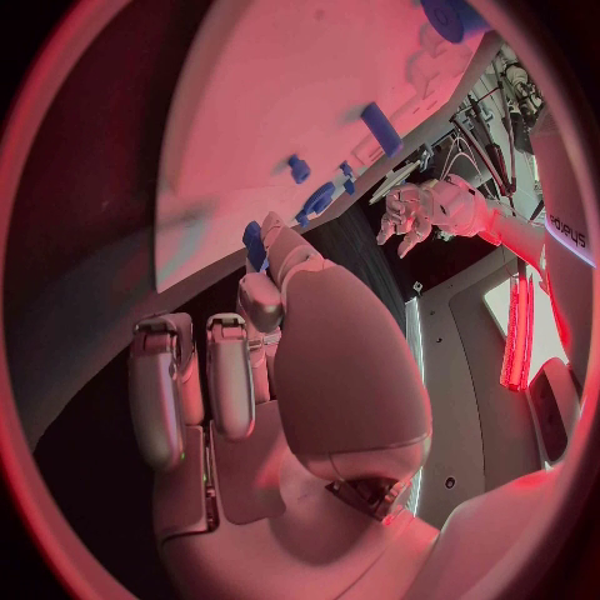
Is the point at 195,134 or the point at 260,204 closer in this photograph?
the point at 195,134

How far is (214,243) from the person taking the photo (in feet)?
0.511

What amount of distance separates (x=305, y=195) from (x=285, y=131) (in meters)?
0.159

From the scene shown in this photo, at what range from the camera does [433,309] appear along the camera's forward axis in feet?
6.722

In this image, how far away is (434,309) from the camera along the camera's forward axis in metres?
2.025

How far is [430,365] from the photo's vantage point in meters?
1.512

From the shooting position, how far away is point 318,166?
0.149 meters

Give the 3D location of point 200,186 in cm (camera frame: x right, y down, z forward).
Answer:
(-4.6, -4.4, 6.7)

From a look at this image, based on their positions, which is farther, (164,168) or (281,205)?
(281,205)

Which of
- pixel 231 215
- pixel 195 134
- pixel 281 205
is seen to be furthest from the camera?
pixel 281 205

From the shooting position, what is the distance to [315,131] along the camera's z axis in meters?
0.089

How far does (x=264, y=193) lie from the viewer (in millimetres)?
144

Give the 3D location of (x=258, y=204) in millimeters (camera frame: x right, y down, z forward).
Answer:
(-37, -76, 155)

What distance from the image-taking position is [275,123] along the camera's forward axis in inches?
2.54

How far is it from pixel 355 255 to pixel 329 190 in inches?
55.40

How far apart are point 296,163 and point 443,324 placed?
8.496 ft

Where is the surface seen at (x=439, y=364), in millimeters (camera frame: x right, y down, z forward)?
(1615, 579, 1430)

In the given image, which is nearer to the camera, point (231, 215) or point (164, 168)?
point (164, 168)

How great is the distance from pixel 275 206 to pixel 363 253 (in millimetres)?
1759

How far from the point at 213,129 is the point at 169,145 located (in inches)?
0.85

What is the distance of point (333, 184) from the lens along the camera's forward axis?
243 mm

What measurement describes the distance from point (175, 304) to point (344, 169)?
286mm

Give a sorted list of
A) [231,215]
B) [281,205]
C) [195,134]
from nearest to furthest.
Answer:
[195,134] → [231,215] → [281,205]
